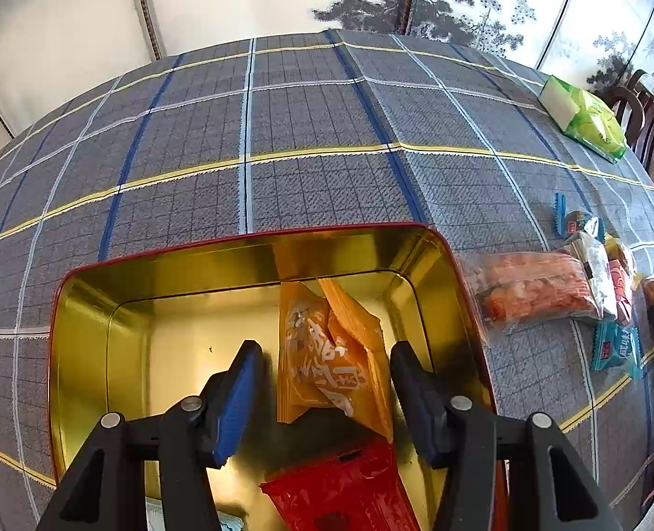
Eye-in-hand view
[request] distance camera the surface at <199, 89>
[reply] Approximately 0.241 m.
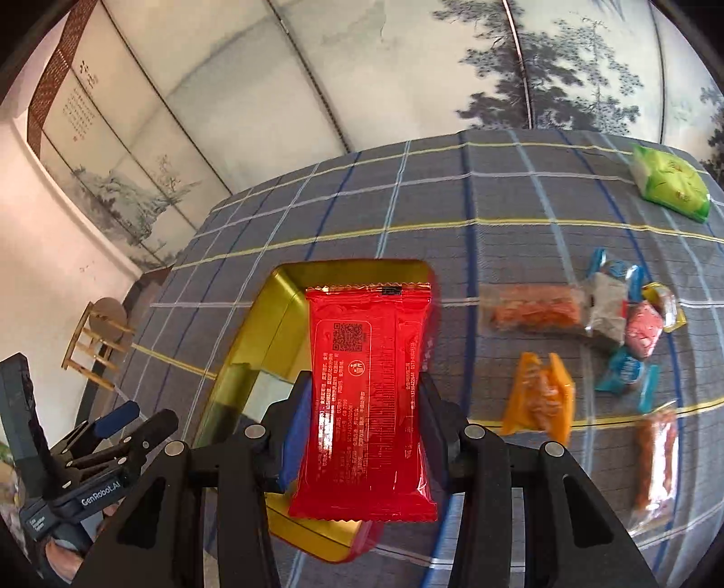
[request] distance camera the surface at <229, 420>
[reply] Approximately 0.221 m.
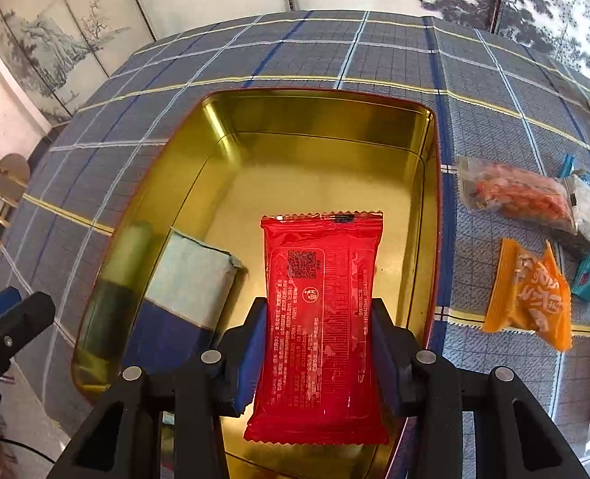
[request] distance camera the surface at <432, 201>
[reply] Approximately 0.129 m.
